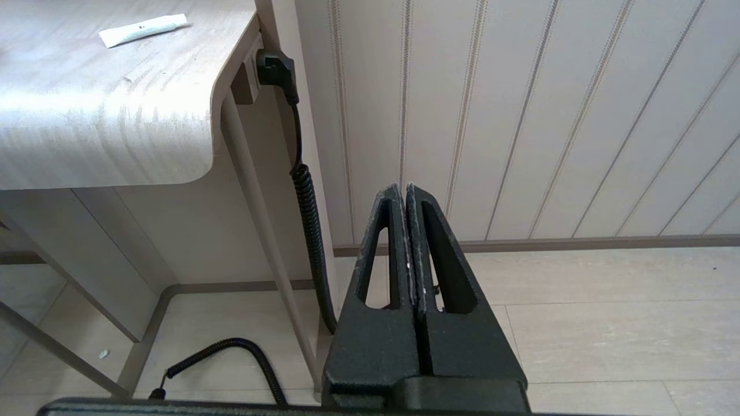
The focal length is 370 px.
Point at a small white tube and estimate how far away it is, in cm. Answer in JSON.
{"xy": [119, 35], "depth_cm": 33.2}
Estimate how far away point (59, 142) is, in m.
0.284
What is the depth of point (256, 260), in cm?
102.1
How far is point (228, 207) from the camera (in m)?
0.856
